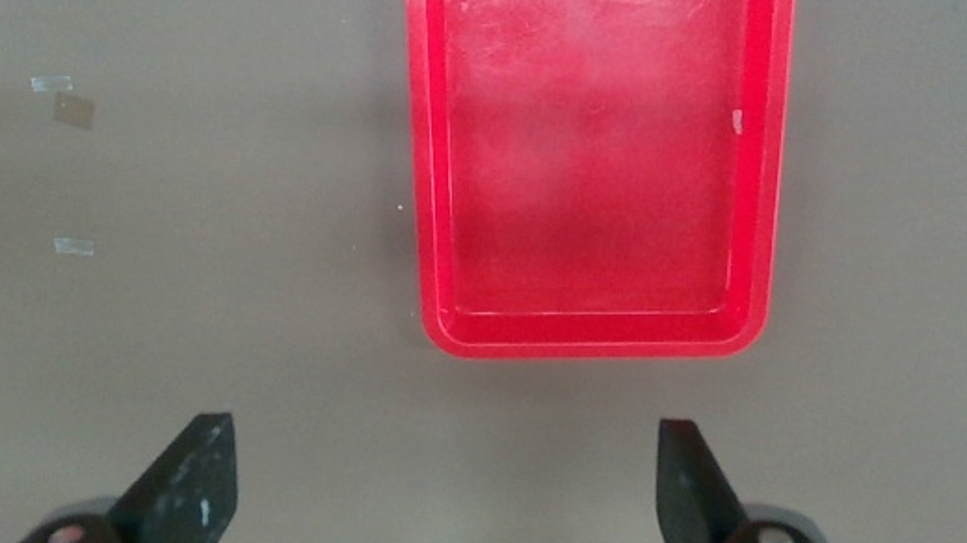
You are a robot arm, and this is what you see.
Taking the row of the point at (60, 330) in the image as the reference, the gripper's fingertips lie below it.
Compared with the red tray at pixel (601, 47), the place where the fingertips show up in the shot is lower.
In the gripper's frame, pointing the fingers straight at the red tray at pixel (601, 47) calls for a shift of 8.7 cm to the right and 10.8 cm up.
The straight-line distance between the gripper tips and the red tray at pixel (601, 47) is 40.0 cm.
